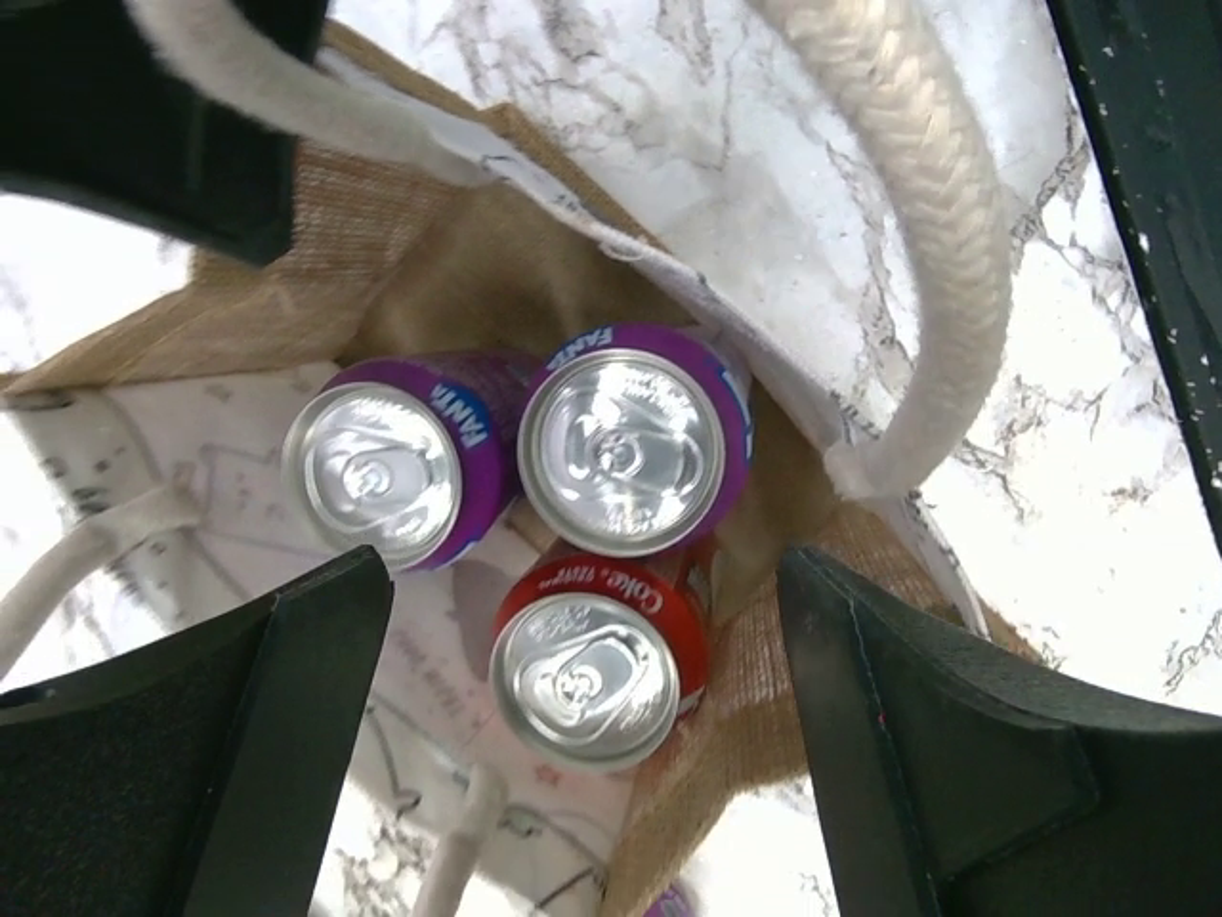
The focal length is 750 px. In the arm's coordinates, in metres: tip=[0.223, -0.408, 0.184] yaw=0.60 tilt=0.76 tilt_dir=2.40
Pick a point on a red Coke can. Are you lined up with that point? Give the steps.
Red Coke can: at (583, 677)
Spot straight below the gripper: (628, 513)
Offset right in the image ~ -0.013 m
Offset up in the image ~ -0.046 m
Image right, in the arm's axes = (cos(yaw), sin(yaw)) = (cos(0.60), sin(0.60)) = (0.825, 0.565)
Image up, in the arm's axes = (-sin(yaw), cos(yaw)) = (-0.565, 0.825)
Move = offset right * image right + offset up * image up = -0.013 * (0.825, 0.565) + (-0.046) * (-0.565, 0.825) = (0.015, -0.045) m
New position = tip + move = (0.223, -0.408) + (0.015, -0.045) = (0.238, -0.453) m
Distance to move = sqrt(0.015**2 + (-0.045)**2) = 0.047 m
Lined up (within 0.02 m)? 0.047 >= 0.02, so no
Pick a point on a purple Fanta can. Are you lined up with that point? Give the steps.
Purple Fanta can: at (621, 449)
Spot straight below the gripper: (628, 513)
Offset right in the image ~ -0.002 m
Offset up in the image ~ 0.017 m
Image right, in the arm's axes = (cos(yaw), sin(yaw)) = (cos(0.60), sin(0.60)) = (0.825, 0.565)
Image up, in the arm's axes = (-sin(yaw), cos(yaw)) = (-0.565, 0.825)
Move = offset right * image right + offset up * image up = -0.002 * (0.825, 0.565) + 0.017 * (-0.565, 0.825) = (-0.011, 0.013) m
New position = tip + move = (0.223, -0.408) + (-0.011, 0.013) = (0.212, -0.395) m
Distance to move = sqrt((-0.011)**2 + 0.013**2) = 0.017 m
Lined up (within 0.02 m)? 0.017 < 0.02, so yes
